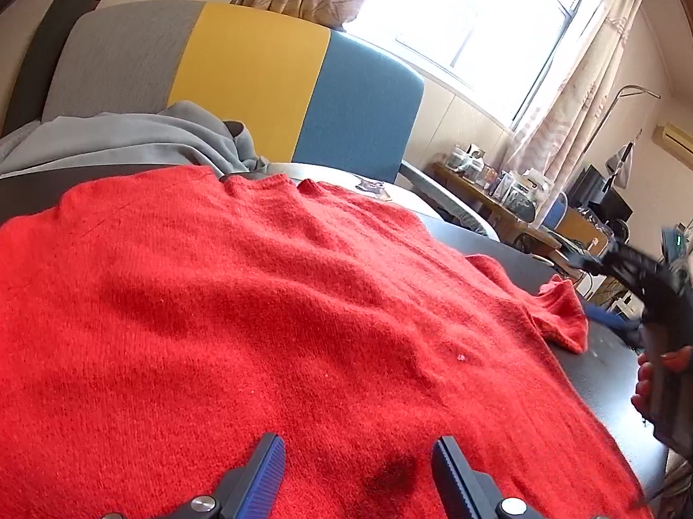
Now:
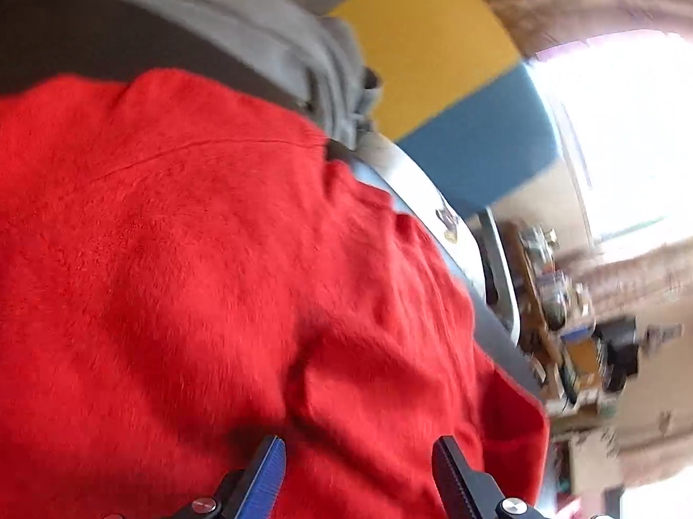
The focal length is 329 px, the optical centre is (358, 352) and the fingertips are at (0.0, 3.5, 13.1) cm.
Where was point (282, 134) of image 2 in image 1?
[177, 179]
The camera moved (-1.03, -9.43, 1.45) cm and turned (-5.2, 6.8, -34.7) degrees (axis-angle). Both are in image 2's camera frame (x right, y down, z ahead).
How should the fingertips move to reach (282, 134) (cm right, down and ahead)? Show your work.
Same point in image 1: (177, 179)
Lens distortion: too large to triangulate
Depth ≈ 18.0 cm
Right of the camera ≈ -5.1 cm
Down from the camera ≈ -14.6 cm
From the fingertips = (right, down, depth) - fingertips = (-5.1, -14.6, 18.0) - (0.0, 3.5, 13.1) = (-5.1, -18.1, 4.9) cm
Is that point where the fingertips would close? no
